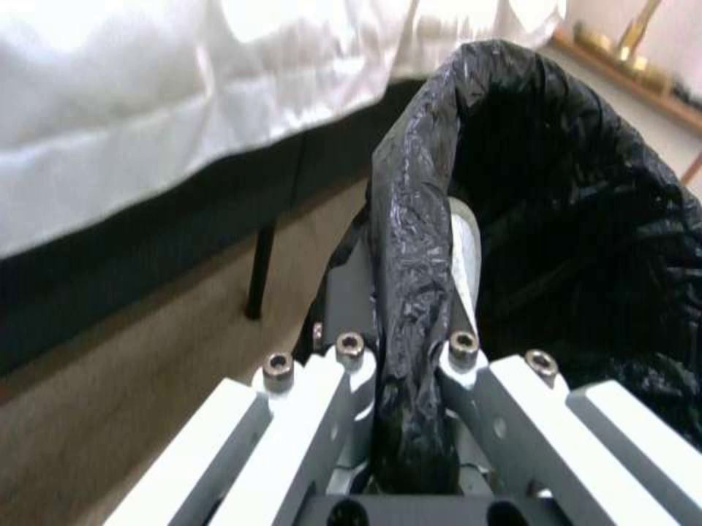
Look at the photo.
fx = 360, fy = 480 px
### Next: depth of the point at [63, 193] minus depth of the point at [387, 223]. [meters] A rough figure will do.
0.05 meters

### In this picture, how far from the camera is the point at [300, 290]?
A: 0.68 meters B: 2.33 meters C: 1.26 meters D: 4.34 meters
A

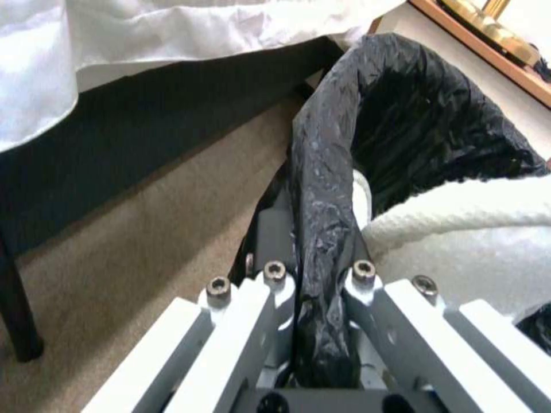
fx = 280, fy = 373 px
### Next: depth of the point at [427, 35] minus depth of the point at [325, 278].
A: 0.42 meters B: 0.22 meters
A

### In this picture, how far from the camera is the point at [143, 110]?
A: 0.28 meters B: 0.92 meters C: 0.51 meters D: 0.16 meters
A

